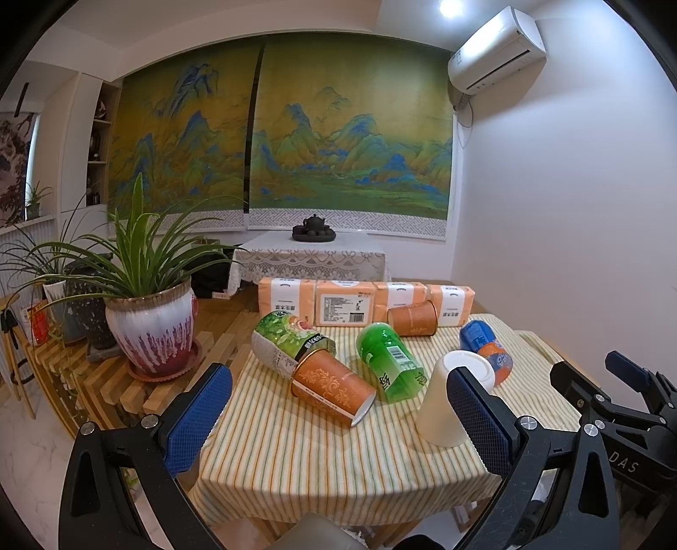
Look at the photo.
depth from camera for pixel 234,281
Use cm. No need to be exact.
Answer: Seen from the camera, pixel 234,281 lies at a depth of 118 centimeters.
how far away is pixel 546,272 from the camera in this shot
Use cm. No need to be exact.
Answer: The camera is separated from pixel 546,272 by 91 centimeters.
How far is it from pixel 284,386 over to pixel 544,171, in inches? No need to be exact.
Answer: In the real scene, pixel 284,386 and pixel 544,171 are separated by 53 inches, point to point.
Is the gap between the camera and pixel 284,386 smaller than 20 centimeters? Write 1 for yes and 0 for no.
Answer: 0
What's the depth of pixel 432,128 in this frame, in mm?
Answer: Pixel 432,128 appears at a camera distance of 1571 millimeters.
